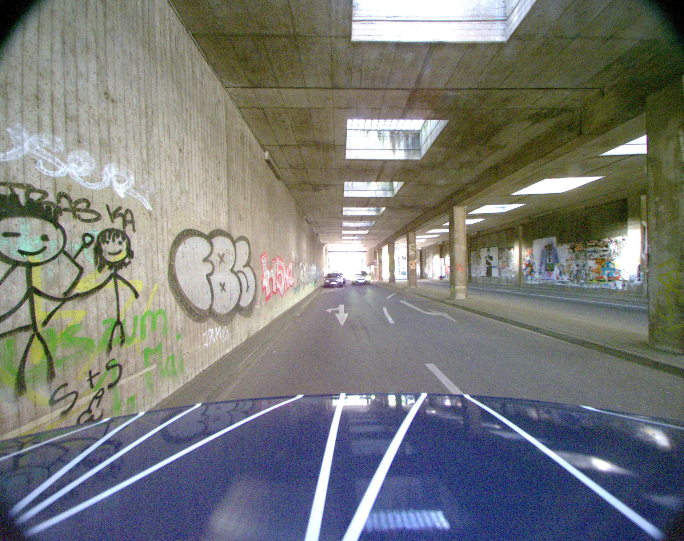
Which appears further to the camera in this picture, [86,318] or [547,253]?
[547,253]

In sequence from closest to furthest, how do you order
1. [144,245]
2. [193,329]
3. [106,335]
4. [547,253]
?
1. [106,335]
2. [144,245]
3. [193,329]
4. [547,253]

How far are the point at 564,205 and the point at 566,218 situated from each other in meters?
1.33

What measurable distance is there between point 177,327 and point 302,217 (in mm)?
11371

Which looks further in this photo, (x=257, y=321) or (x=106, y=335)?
(x=257, y=321)

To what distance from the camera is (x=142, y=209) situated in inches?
103

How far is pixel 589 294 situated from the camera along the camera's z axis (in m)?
12.7

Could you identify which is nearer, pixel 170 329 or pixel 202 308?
pixel 170 329

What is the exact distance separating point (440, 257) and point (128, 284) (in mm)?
33095

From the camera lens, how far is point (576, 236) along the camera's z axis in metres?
13.6

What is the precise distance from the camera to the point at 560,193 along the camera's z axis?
11086mm

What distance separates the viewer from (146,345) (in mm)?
2605

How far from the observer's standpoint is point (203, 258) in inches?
146

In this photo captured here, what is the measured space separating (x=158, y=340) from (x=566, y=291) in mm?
19263

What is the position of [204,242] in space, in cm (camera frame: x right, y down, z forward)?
(-219, -49, 379)

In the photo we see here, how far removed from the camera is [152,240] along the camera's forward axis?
273 cm

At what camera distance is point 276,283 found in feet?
26.1

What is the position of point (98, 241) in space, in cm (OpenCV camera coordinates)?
(-217, -28, 212)

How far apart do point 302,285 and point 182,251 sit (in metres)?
9.96

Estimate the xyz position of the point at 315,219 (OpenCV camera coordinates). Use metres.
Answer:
(-1.78, -3.43, 15.28)

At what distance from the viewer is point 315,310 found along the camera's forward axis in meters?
10.4

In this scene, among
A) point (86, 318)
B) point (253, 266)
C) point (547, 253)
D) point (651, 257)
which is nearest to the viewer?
point (86, 318)

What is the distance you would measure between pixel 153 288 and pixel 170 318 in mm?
474
